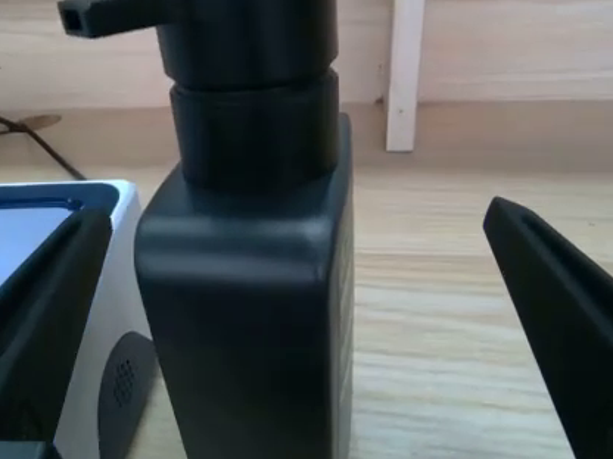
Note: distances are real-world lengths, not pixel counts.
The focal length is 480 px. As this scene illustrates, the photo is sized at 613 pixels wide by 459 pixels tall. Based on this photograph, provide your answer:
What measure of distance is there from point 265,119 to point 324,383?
0.145ft

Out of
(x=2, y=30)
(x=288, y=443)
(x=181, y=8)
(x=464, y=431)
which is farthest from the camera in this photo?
(x=2, y=30)

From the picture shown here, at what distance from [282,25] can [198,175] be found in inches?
1.16

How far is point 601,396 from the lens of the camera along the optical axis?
0.269 feet

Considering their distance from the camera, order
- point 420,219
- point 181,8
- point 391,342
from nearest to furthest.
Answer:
point 181,8 → point 391,342 → point 420,219

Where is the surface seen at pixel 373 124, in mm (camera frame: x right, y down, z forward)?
(50, -80, 374)

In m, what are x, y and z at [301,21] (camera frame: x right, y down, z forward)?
(-0.001, -0.030, 0.070)

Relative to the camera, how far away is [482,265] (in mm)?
226

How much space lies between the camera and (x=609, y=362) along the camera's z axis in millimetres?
80

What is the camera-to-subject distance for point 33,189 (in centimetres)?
16.3

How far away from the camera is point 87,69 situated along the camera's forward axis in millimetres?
444

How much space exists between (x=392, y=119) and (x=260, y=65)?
0.264m

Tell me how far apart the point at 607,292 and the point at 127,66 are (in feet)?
1.448

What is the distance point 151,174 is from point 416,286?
204 millimetres

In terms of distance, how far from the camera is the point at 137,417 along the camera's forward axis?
0.156 metres

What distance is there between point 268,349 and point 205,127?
0.037m

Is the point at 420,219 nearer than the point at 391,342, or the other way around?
the point at 391,342

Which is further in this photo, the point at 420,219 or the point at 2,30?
the point at 2,30

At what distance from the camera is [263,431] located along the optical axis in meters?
0.091

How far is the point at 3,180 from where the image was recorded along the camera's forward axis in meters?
0.336

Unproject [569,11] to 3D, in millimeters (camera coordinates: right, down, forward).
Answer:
(187, -157, 364)

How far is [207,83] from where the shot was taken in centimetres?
7.2

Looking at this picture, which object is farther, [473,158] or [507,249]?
[473,158]
